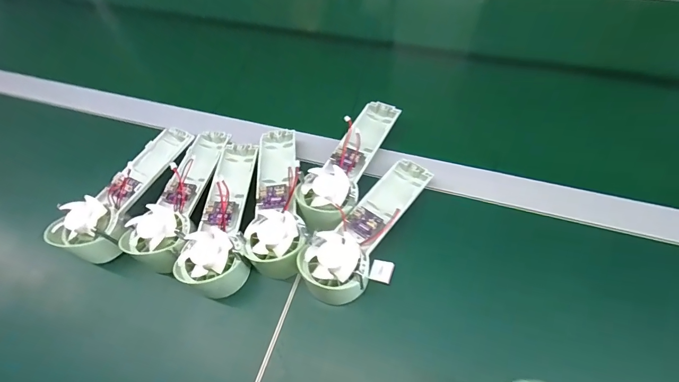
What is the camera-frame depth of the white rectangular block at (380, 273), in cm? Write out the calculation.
Opposite edges: (370, 268), (392, 274)
True span parallel to the image plane ~ 2.2 cm
Span in the image = sqrt((392 - 370)**2 + (274 - 268)**2) = 23 px
Focal length ~ 360 px
Distance from the camera = focal length * true span / span in the image = 360 * 2.2 / 23 = 34.4 cm
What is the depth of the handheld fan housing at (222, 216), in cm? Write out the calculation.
Opposite edges: (258, 148), (200, 294)
True span parallel to the image plane ~ 16.6 cm
Span in the image = sqrt((258 - 200)**2 + (294 - 148)**2) = 157 px
Distance from the camera = focal length * true span / span in the image = 360 * 16.6 / 157 = 38.1 cm
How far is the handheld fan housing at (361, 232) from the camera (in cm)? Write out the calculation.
Opposite edges: (403, 159), (319, 300)
True span parallel to the image plane ~ 16.4 cm
Span in the image = sqrt((403 - 319)**2 + (300 - 159)**2) = 164 px
Distance from the camera = focal length * true span / span in the image = 360 * 16.4 / 164 = 36.0 cm
